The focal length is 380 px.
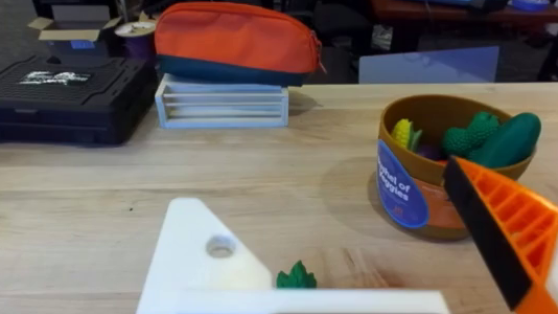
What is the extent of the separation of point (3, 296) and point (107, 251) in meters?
0.087

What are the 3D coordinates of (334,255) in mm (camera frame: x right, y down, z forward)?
(53, 94, 364)

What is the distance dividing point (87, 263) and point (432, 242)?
33.2 centimetres

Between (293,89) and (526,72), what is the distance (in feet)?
8.659

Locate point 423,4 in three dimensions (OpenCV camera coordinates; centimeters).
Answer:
(53.2, -56.0, 141.4)

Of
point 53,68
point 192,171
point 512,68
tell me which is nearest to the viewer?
point 192,171

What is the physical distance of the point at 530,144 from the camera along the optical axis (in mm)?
326

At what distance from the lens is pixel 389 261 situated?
36.1cm

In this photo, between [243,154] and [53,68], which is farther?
[53,68]

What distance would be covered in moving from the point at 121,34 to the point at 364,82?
1.920 metres

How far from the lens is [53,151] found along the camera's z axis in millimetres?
495

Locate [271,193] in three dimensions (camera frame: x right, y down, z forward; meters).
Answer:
(-0.009, 0.041, 0.435)

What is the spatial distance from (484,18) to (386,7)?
0.341m

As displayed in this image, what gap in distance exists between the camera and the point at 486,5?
133.1 centimetres

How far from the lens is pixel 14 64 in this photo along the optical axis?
22.68 inches

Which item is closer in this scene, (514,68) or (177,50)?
(177,50)

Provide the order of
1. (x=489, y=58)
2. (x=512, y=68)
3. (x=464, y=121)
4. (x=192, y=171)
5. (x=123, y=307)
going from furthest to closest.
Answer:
(x=512, y=68), (x=489, y=58), (x=192, y=171), (x=464, y=121), (x=123, y=307)

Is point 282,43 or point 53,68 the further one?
point 53,68

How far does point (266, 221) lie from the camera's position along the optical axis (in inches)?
15.71

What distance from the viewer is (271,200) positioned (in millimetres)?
425

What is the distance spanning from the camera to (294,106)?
0.602 m

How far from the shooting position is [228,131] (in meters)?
0.542

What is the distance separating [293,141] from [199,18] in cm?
21.3
